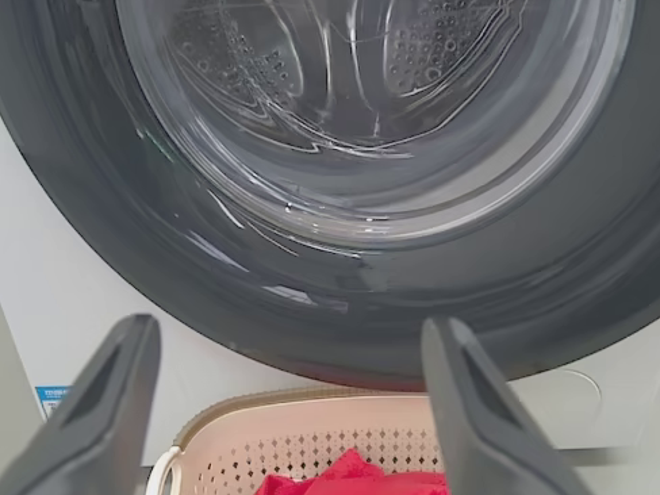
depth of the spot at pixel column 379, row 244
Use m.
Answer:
0.505 m
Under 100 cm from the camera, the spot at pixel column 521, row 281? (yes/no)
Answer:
yes
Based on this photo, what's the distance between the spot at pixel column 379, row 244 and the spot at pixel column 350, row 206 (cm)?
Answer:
3.8 cm
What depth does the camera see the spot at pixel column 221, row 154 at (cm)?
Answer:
49.9 cm
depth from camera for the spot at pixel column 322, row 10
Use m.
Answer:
0.471 m
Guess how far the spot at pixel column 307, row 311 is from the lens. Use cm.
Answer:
49.8 cm
